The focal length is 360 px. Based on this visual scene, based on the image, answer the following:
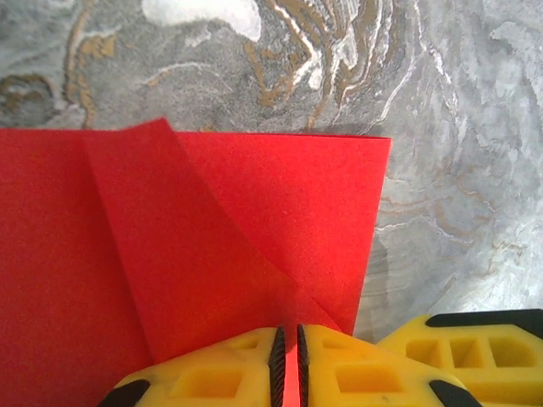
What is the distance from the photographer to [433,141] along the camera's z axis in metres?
0.12

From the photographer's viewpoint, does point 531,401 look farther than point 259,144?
Yes

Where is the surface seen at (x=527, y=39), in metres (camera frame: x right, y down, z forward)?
(0.103, -0.066, 0.142)

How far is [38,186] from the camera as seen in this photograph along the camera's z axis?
49mm

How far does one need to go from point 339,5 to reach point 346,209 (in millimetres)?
47

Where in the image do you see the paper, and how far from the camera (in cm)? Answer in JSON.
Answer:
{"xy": [215, 254], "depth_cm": 7.1}

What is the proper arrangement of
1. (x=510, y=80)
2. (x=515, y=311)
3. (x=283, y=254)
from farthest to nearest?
(x=510, y=80) > (x=515, y=311) > (x=283, y=254)

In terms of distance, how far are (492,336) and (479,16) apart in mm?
101

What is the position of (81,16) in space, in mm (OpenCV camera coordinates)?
(-26, -25, 50)

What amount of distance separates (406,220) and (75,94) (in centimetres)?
10.1

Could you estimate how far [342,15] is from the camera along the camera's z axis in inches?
3.07

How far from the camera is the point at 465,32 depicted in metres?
0.11

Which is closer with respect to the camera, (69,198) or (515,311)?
(69,198)

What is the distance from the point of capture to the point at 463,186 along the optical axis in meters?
0.14

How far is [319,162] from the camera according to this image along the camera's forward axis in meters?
0.08

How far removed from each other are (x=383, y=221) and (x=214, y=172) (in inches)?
2.50

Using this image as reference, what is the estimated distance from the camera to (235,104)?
6.8cm

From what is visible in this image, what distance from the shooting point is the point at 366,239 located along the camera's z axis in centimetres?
10.2
